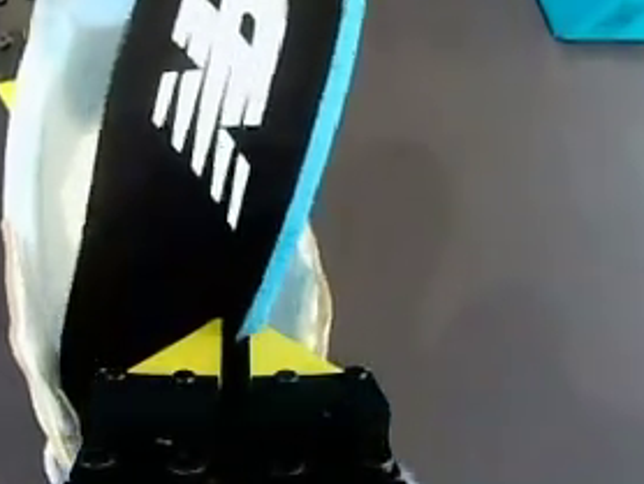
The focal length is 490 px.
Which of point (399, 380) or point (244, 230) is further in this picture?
point (399, 380)

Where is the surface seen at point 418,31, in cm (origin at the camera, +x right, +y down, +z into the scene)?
(6.0, -12.0, 26.4)

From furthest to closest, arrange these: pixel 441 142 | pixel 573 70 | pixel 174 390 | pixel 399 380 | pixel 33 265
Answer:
pixel 573 70, pixel 441 142, pixel 399 380, pixel 33 265, pixel 174 390

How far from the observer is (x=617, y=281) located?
0.891 ft

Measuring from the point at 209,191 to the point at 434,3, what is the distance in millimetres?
237

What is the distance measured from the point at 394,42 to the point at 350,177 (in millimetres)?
85

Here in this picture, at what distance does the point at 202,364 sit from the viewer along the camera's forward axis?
9.3 centimetres

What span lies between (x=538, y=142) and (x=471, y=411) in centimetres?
15.7

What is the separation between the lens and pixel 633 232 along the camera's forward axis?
11.02 inches

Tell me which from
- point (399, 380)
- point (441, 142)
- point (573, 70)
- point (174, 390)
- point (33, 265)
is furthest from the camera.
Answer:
point (573, 70)

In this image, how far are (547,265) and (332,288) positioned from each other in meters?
0.13

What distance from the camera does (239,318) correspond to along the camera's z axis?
0.331ft

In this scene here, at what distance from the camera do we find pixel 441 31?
26.7 cm

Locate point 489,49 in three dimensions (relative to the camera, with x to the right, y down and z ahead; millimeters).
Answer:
(108, -112, 273)

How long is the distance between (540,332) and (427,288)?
0.08 metres

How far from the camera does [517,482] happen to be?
0.24 meters

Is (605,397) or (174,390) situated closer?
(174,390)

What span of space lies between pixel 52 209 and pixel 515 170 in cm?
23.6

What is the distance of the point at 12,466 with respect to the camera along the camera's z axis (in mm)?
188

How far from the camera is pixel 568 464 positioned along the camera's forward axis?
0.819 feet

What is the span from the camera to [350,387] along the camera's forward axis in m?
0.09

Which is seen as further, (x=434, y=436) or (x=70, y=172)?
(x=434, y=436)

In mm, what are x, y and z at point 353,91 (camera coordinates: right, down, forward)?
(18, -79, 249)
